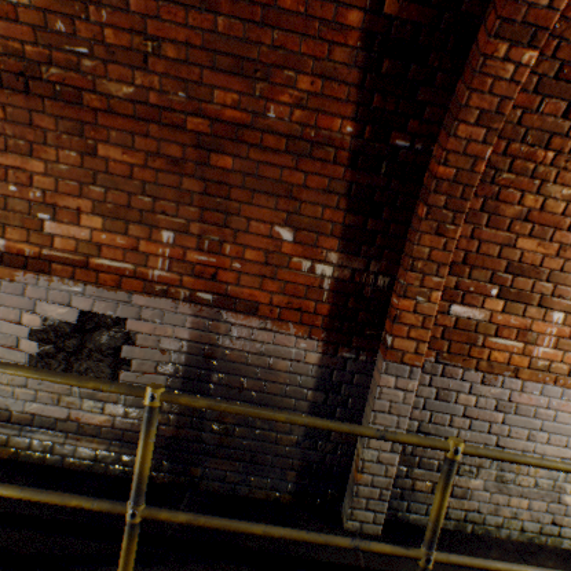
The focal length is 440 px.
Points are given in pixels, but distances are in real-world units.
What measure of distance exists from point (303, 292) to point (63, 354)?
1.71m

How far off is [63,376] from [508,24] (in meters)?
2.52

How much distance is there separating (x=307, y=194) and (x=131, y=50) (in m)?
1.29

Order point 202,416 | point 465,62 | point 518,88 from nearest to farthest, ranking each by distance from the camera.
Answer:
point 518,88, point 465,62, point 202,416

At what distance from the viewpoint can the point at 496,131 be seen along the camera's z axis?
2.43 meters

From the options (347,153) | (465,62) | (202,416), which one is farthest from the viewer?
(202,416)

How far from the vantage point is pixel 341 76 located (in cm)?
260

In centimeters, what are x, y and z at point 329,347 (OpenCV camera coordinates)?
(33, 46, 314)

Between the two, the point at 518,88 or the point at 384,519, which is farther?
the point at 384,519

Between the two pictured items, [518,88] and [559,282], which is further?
[559,282]

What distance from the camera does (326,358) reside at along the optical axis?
10.3 feet

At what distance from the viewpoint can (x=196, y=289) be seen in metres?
3.14

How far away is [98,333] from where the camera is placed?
10.3 feet

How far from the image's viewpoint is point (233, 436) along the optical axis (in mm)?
3237

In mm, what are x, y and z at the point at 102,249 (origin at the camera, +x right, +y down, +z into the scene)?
(-1219, -226, 3133)

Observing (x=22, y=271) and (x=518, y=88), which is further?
(x=22, y=271)

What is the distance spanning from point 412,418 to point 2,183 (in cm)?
323

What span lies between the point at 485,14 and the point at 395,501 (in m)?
3.21

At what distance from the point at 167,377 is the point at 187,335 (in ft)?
1.15

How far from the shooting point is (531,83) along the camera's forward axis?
2447 mm

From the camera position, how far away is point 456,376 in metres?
3.12

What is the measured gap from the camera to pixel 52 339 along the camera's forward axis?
3.17 metres

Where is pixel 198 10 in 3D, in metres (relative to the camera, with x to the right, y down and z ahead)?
(-0.45, -1.47, 2.53)
